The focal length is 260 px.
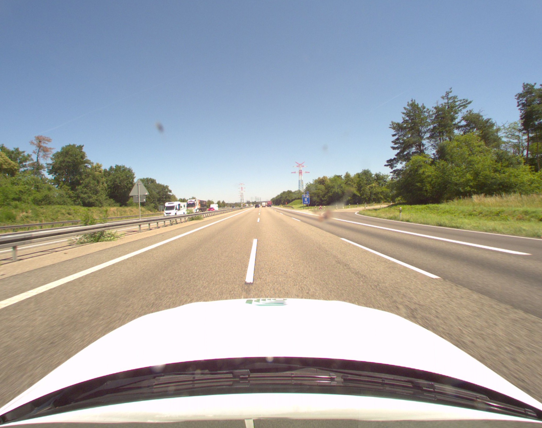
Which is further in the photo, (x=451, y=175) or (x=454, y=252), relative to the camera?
(x=451, y=175)

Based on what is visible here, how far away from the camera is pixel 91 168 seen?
69639 millimetres

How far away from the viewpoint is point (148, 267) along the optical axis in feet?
20.6

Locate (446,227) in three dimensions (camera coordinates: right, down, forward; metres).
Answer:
(10.47, 0.74, 15.70)

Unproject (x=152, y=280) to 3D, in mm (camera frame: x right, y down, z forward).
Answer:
(-2448, 1335, 5216)

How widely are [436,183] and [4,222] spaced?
56695 mm

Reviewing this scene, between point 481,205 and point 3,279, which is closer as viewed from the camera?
point 3,279

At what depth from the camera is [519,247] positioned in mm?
8483

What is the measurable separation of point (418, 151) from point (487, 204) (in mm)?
21200

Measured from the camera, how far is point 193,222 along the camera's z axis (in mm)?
22542

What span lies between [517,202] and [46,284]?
30360mm

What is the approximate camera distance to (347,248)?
855 centimetres

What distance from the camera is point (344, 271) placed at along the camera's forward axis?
5.87 meters

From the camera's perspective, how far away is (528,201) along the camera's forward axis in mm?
23083

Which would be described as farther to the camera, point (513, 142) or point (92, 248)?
point (513, 142)

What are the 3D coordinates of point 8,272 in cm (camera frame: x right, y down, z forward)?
(-617, 136, 585)

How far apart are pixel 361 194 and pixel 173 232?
7496cm

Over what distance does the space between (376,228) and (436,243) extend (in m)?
5.53

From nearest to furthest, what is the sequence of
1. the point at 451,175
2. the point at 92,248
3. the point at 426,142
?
the point at 92,248, the point at 451,175, the point at 426,142

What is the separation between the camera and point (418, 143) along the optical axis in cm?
4579

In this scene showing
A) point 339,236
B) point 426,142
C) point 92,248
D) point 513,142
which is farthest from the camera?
point 513,142

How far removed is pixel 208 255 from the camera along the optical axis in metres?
7.66

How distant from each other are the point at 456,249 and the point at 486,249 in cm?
95
